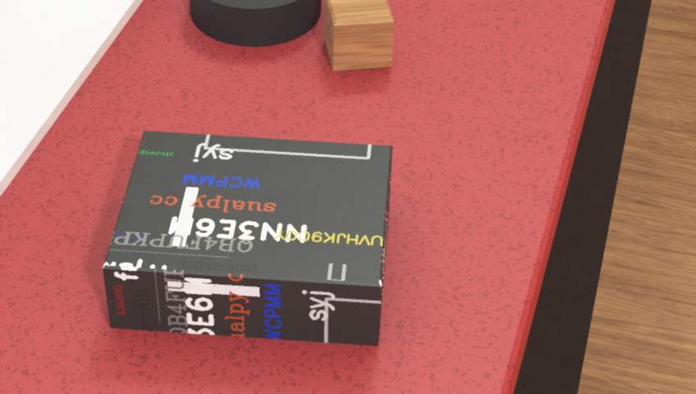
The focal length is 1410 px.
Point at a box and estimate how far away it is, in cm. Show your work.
Position in the image: (252, 239)
Opposite edges: (115, 227), (385, 246)
Apparent size = √((385 - 115)² + (246 - 227)²) = 271 px
True size ≈ 8.9 cm
Distance = focal length · true size / apparent size = 1410 · 8.9 / 271 = 46.3 cm
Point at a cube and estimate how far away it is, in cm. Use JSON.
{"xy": [359, 34], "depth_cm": 57.1}
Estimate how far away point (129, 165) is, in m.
0.533
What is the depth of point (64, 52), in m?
0.579
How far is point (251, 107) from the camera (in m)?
0.562
